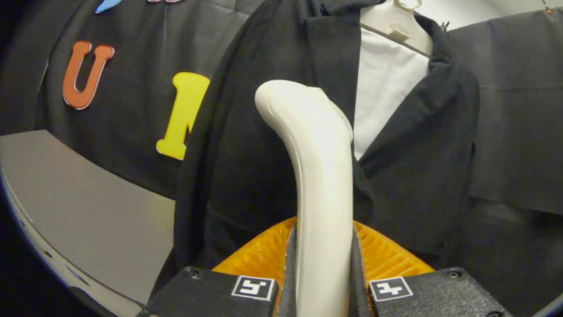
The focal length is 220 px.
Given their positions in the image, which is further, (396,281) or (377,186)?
(377,186)

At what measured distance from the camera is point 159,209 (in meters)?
0.35

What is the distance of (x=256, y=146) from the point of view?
224 mm

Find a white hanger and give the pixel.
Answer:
(396, 21)

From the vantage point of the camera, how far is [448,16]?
2.344ft

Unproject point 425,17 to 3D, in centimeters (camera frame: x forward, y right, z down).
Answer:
(25.1, 23.9, -28.0)

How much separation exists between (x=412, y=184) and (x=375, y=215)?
0.06 metres

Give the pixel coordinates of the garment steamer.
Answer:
(315, 170)

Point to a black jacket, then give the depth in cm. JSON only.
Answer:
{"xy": [246, 145], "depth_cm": 22.4}

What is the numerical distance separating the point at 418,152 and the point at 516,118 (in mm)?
450

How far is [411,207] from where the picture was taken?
0.792ft

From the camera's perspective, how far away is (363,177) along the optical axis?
22.6cm

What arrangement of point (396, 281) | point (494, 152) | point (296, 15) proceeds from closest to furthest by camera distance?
1. point (396, 281)
2. point (296, 15)
3. point (494, 152)

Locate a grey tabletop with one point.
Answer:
[80,204]

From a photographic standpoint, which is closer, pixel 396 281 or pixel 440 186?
pixel 396 281

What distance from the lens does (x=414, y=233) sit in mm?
243

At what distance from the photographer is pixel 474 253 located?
0.39 metres

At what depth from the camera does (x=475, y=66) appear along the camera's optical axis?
459 mm

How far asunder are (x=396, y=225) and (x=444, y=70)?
249mm

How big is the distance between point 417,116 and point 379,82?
0.225 feet

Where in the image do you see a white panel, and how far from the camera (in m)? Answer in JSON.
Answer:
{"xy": [384, 87], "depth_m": 0.242}

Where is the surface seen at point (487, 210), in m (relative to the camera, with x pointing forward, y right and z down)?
(0.387, 0.524, 0.189)
